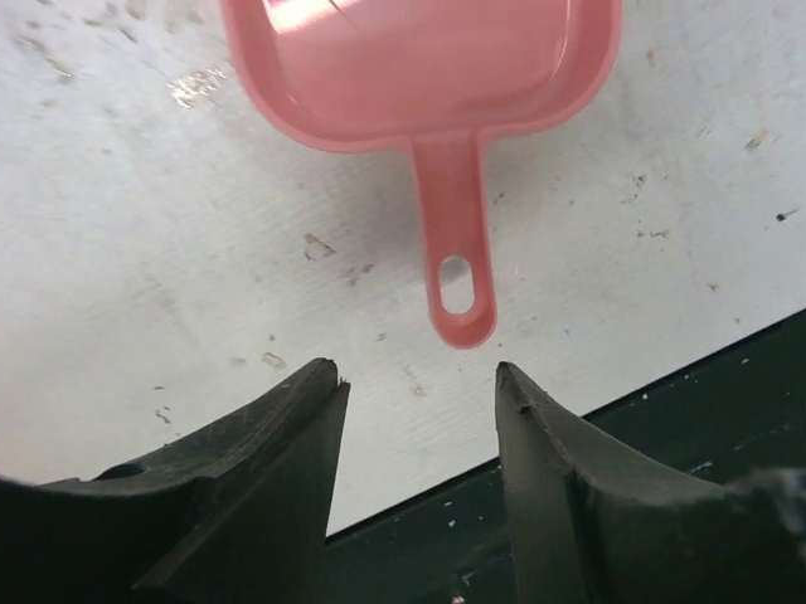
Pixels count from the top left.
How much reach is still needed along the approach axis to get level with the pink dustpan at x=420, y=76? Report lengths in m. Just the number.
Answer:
0.131
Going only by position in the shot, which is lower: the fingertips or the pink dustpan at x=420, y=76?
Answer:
the fingertips
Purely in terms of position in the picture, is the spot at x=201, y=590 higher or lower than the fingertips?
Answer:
lower
